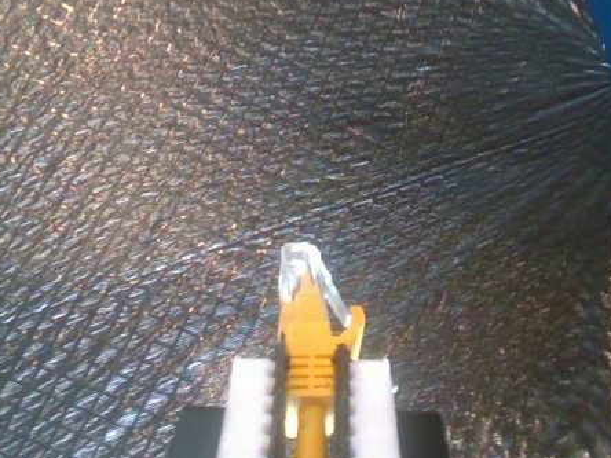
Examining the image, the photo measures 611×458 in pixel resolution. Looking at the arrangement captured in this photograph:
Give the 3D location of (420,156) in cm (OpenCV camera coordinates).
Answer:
(5.5, -3.5, 40.0)

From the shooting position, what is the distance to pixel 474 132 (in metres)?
0.41

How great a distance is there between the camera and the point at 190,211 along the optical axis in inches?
14.64

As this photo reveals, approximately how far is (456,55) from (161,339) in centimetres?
19.9

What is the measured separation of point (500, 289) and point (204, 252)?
139 mm

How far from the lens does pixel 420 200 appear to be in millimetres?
396

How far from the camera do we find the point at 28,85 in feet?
1.20

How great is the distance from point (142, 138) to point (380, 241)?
0.386 ft

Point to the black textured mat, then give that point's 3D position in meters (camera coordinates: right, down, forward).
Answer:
(145, 147), at (-0.071, -0.036, 0.373)

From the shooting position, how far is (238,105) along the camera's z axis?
386 mm

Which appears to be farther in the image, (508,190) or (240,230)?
(508,190)

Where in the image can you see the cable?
(308, 340)

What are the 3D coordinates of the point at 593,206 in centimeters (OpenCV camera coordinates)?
(14.3, -1.1, 41.5)

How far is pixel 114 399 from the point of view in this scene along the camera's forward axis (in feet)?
1.15

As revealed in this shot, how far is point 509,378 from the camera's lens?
384 millimetres

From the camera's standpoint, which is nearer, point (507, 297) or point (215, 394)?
point (215, 394)

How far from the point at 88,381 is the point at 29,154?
0.326 ft

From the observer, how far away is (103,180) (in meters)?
0.37
